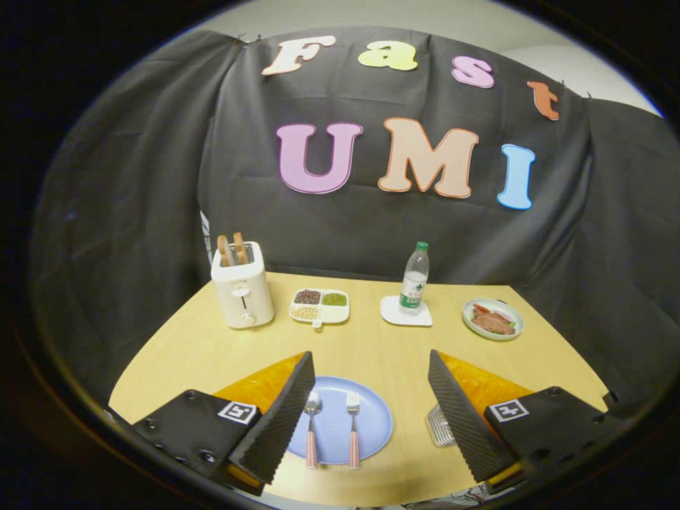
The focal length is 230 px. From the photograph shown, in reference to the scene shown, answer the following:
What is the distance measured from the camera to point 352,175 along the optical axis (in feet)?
2.376

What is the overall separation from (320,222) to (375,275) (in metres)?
0.299

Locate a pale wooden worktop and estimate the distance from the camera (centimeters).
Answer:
[372, 347], 47.9 centimeters

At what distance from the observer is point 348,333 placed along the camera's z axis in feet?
1.731

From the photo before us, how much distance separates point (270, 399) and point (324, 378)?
330 millimetres

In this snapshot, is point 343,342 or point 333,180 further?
point 333,180

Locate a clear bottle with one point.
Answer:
[416, 277]

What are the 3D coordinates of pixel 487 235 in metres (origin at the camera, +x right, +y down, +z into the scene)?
(0.549, -0.091, 0.744)

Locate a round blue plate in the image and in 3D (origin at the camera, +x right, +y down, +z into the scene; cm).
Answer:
(372,425), at (3.6, 30.5, 26.7)

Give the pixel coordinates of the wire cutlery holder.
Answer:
(441,425)

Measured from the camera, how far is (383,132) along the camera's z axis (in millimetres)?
657

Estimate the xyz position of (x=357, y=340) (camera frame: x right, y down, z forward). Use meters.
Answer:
(0.035, 0.227, 0.505)

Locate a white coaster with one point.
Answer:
(394, 312)

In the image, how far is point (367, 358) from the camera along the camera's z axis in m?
0.442

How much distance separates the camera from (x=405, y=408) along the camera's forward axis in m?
0.304

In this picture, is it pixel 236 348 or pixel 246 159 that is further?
pixel 246 159

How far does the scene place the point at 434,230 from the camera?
0.763 m

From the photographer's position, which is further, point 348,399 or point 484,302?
point 484,302

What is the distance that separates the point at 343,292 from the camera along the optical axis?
2.310 feet

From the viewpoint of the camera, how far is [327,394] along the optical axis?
13.14 inches

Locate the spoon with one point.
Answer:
(312, 430)

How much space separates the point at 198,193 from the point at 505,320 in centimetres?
120.9

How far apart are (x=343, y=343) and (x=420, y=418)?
0.261 metres
